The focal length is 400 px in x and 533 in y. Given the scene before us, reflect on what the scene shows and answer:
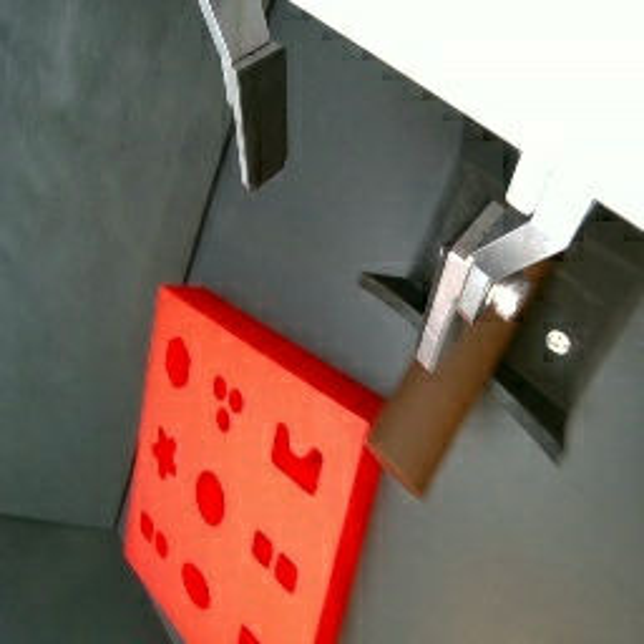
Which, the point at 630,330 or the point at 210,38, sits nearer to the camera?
the point at 630,330

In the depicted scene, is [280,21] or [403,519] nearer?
[403,519]

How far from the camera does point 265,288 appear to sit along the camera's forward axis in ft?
1.192

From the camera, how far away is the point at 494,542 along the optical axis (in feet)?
0.850

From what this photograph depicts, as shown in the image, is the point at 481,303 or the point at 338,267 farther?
the point at 338,267

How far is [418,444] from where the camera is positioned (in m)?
0.178

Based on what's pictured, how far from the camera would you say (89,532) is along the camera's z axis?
0.505m

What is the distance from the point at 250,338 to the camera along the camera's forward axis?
0.324 metres

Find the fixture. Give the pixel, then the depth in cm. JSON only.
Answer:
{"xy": [542, 340], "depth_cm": 23.5}

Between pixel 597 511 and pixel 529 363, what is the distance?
0.241 feet

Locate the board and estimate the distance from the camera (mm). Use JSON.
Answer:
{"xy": [240, 469], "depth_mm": 318}

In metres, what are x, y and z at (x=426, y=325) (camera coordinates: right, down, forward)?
(0.034, 0.000, 0.120)

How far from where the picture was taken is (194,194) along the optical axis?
0.389m

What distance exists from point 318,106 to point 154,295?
8.90 inches

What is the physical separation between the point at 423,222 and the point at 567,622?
0.210m

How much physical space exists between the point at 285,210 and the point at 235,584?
24.3 cm

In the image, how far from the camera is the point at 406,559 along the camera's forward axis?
0.294 metres

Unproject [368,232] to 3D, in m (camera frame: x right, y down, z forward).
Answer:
(0.042, -0.053, 0.304)

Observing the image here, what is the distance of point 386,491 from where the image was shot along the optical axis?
0.302m
